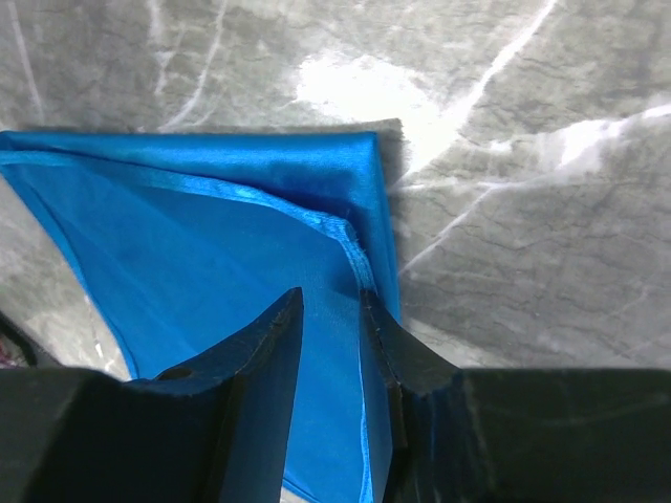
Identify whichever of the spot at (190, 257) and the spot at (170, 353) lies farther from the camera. spot at (170, 353)
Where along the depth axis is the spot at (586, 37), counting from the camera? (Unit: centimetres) 8.6
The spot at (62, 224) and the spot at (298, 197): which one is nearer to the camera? spot at (298, 197)
